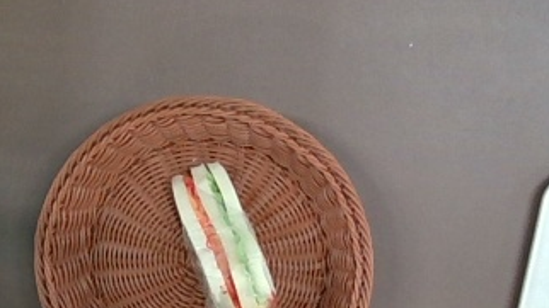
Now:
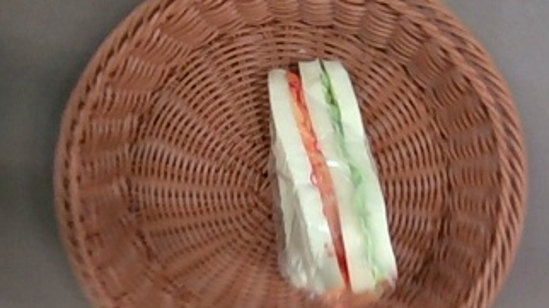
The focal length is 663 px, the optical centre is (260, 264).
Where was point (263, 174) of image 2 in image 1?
[185, 251]
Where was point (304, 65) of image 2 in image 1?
[194, 169]
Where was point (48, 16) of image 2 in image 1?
[16, 171]
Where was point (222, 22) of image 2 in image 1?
[134, 151]
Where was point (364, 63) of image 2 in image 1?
[239, 159]
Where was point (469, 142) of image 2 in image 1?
[324, 198]
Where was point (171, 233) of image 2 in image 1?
out of view
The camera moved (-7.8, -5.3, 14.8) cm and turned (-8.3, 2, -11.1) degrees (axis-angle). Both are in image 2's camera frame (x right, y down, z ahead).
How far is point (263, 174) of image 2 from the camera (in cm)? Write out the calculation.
Match in image 1: (185, 251)
Lens distortion: small
With the camera's turn undone = (185, 251) rotated by (8.3, -2, 11.1) degrees = (174, 137)
Shift in x = 174 - 263 = -89 px
Pixels from centre = 174 - 260 = -86 px
Depth = (focal length · move right - pixels from centre · move ahead) / shift = (663 · (-7.8) - (-86) · 14.8) / (-89) = (-5171.4 - (-1272.8)) / (-89) = -3898.6 / (-89) = 43.8 cm
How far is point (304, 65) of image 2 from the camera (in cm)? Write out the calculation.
Match in image 1: (194, 169)
Lens distortion: small
With the camera's turn undone = (194, 169) rotated by (8.3, -2, 11.1) degrees = (198, 54)
Shift in x = 198 - 304 = -106 px
Pixels from centre = 198 - 260 = -62 px
Depth = (focal length · move right - pixels from centre · move ahead) / shift = (663 · (-7.8) - (-62) · 14.8) / (-106) = (-5171.4 - (-917.6)) / (-106) = -4253.8 / (-106) = 40.1 cm
